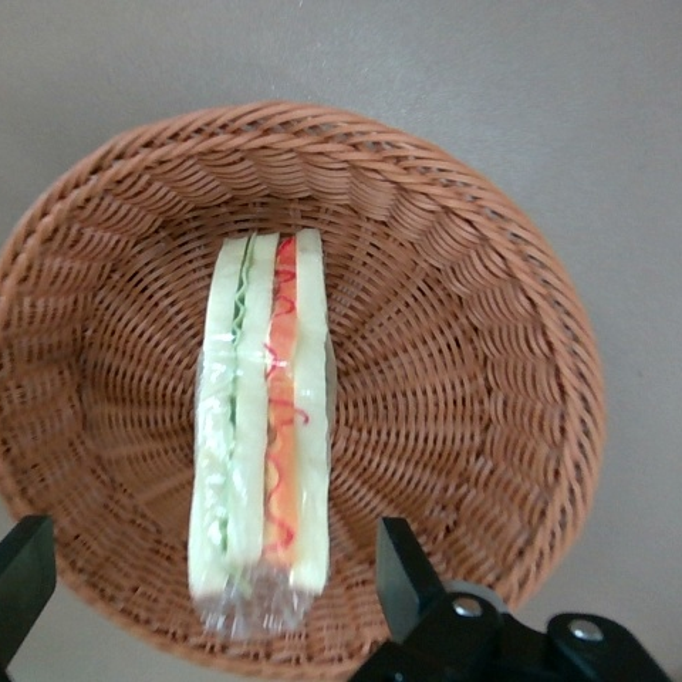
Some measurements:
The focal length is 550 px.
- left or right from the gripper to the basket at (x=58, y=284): left
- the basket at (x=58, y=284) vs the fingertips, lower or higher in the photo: higher
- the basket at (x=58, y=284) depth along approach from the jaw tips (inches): 4.6
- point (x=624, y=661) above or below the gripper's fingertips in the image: below
